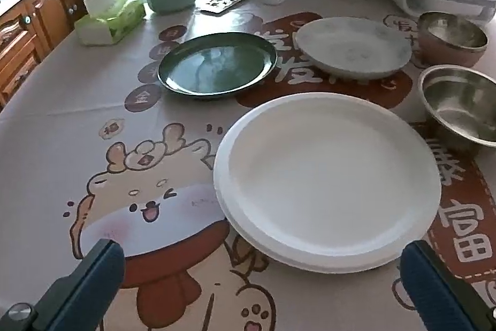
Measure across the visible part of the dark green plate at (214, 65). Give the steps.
True span ≈ 17.5 cm
Opposite edges: (158, 77), (276, 53)
Span in pixels = √((276 − 158)² + (77 − 53)²) = 120 px
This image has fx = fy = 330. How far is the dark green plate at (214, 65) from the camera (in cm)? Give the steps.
Depth = focal length × true span / span in pixels = 330 × 17.5 / 120 = 48.1 cm
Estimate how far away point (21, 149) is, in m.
0.393
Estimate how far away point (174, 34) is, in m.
0.582
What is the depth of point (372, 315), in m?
0.229
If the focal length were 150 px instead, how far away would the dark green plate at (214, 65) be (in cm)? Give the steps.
Depth = focal length × true span / span in pixels = 150 × 17.5 / 120 = 21.9 cm
